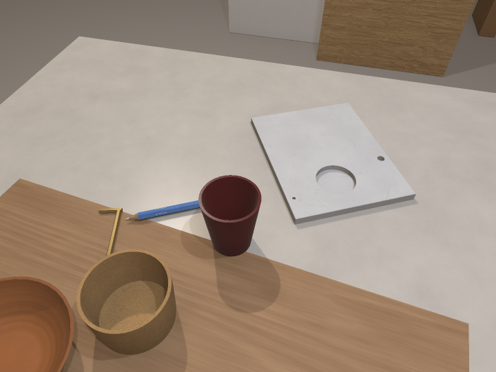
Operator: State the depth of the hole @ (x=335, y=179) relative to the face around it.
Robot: about 0.8 cm
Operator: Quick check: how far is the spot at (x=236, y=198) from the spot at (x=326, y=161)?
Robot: about 16.6 cm
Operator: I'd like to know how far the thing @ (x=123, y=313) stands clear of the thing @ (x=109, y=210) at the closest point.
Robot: about 3.9 cm
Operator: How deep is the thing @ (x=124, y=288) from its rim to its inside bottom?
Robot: about 5.4 cm
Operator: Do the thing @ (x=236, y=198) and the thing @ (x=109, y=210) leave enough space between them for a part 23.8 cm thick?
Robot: no
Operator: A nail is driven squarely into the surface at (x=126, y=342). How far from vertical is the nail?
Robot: about 88 degrees
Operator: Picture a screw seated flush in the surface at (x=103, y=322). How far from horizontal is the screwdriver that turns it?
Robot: about 90 degrees
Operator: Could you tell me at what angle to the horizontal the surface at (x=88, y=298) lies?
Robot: about 88 degrees
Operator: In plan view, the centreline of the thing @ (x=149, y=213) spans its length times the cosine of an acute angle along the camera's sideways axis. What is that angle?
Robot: about 16 degrees
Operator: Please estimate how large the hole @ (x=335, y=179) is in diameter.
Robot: about 5.5 cm
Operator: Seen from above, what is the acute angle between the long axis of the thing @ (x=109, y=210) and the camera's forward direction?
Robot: about 3 degrees
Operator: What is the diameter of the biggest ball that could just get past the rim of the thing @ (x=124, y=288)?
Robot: about 8.1 cm
